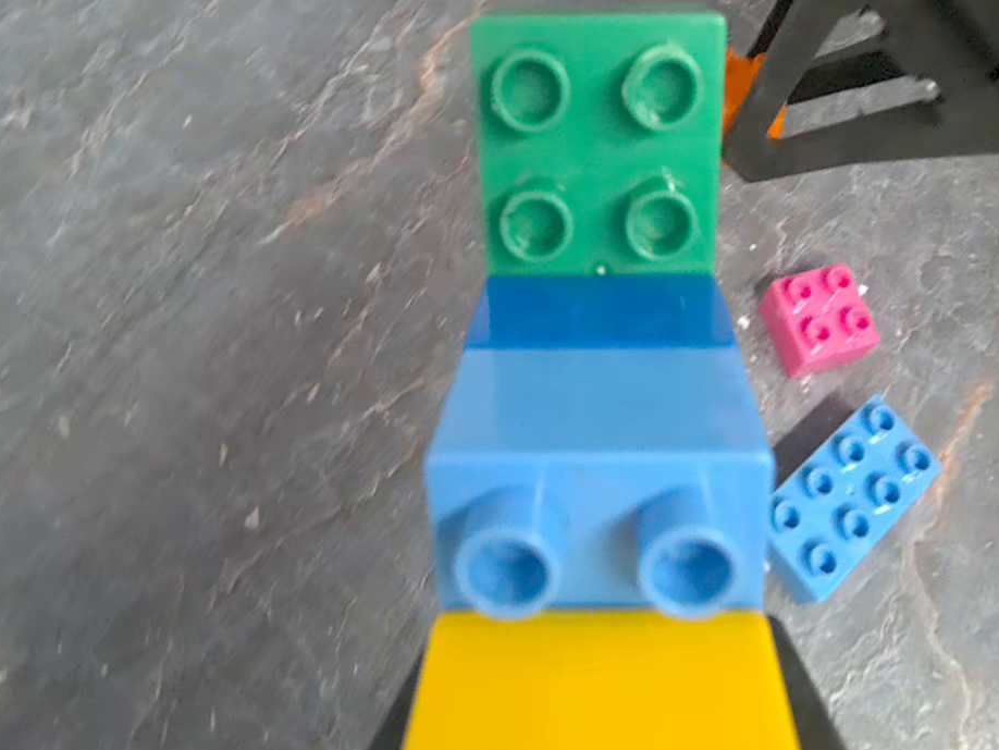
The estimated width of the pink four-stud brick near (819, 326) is 35 mm.
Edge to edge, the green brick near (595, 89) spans 28 mm.
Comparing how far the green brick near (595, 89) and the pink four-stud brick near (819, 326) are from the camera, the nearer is the green brick.
